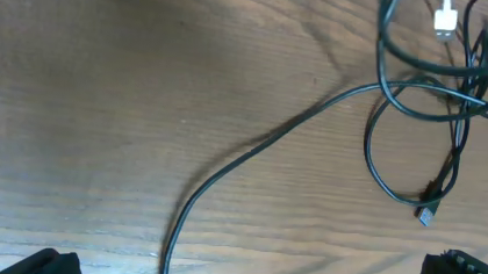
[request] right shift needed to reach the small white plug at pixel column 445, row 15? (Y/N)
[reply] Y
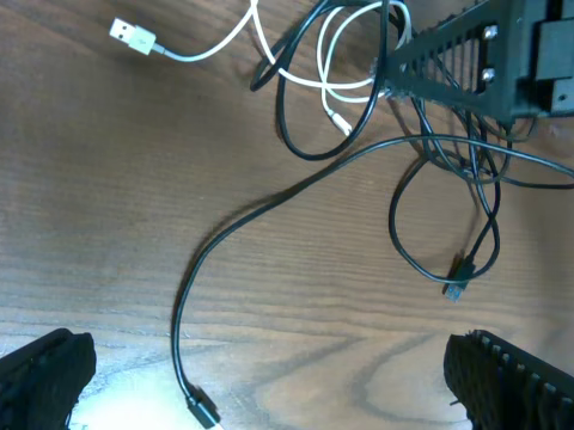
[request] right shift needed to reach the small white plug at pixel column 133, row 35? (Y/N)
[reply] N
